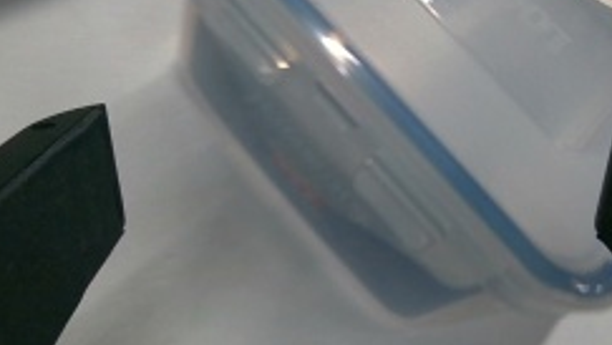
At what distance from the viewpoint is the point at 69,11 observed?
6.49 inches

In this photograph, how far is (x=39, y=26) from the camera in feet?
0.525

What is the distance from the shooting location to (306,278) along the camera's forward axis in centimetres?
15.4

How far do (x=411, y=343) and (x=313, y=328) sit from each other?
0.029m

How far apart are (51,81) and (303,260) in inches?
3.41

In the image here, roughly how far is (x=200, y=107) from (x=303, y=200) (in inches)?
1.67

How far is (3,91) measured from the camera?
0.489 ft

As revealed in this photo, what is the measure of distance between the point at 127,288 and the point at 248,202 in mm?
39

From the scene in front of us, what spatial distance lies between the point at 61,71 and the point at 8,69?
13mm

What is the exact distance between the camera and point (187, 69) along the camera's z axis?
169 millimetres

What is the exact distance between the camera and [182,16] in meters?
0.177

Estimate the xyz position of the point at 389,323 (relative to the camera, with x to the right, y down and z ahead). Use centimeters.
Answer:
(2.4, 4.2, 15.6)

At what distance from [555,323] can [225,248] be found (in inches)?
4.20

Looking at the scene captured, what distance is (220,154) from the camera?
0.528 ft

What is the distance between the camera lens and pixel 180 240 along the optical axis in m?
0.147

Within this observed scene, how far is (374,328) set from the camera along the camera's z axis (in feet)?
0.504

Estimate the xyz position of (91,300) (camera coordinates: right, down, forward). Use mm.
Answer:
(-52, 31, 135)

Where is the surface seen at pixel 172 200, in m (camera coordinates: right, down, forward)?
(-0.036, 0.007, 0.151)
